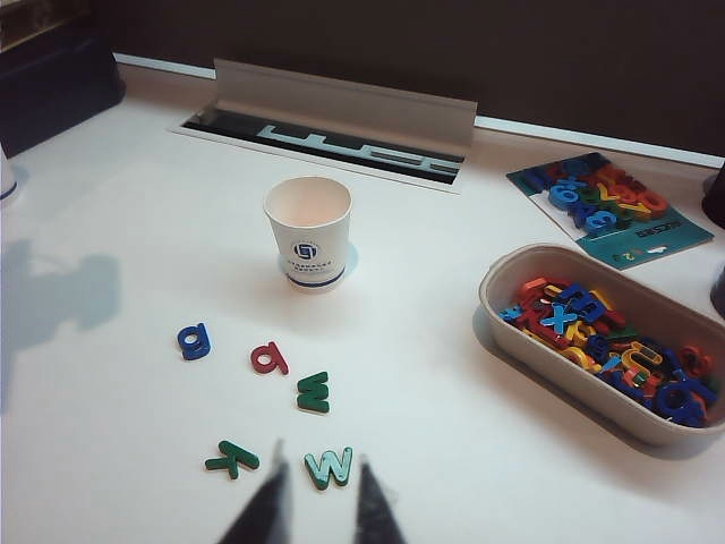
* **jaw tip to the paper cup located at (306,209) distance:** 37.9 centimetres
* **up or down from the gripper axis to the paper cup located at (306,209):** down
